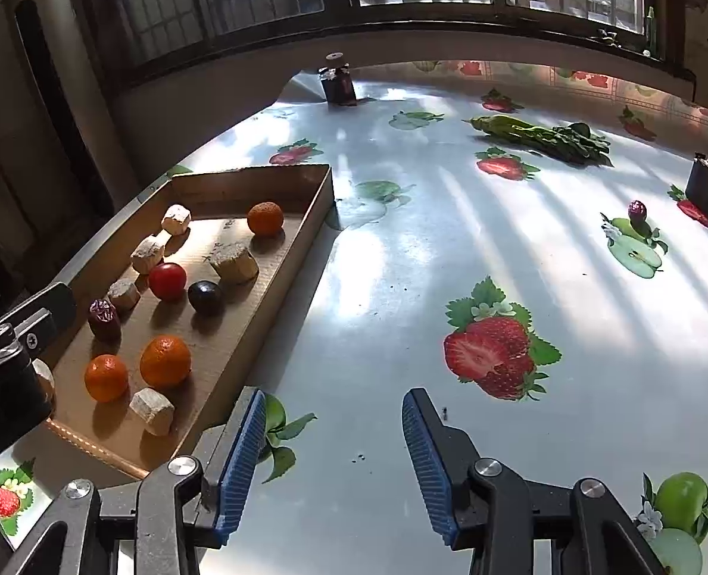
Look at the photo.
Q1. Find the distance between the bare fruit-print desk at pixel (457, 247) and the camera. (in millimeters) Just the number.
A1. 277

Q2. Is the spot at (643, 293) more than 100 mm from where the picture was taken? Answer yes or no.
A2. yes

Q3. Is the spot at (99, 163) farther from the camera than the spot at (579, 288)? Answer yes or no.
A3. yes

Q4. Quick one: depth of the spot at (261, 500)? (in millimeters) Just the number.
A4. 157

